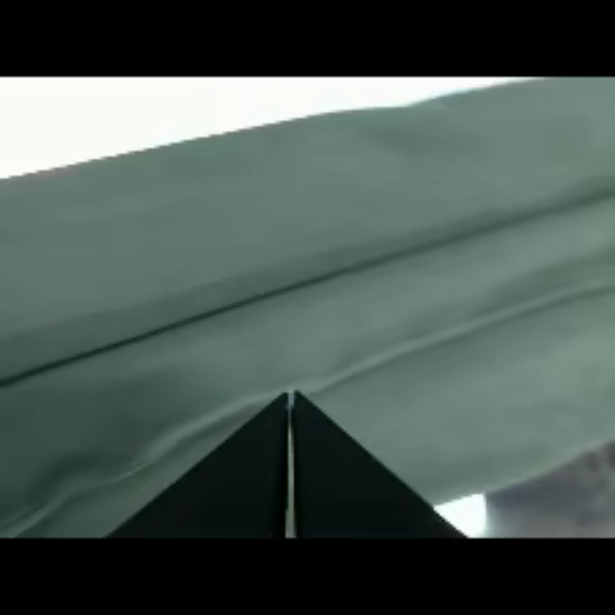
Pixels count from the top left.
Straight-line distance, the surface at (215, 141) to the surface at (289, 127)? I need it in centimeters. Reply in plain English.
A straight line from the surface at (215, 141) to the surface at (289, 127) would be 2.6 cm long.
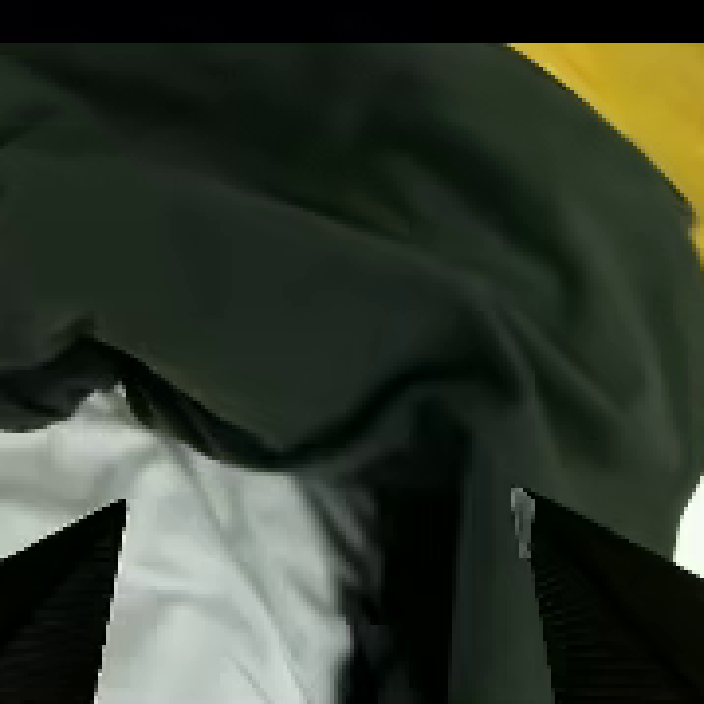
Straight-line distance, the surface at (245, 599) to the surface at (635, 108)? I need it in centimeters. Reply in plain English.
A straight line from the surface at (245, 599) to the surface at (635, 108) would be 22.6 cm long.
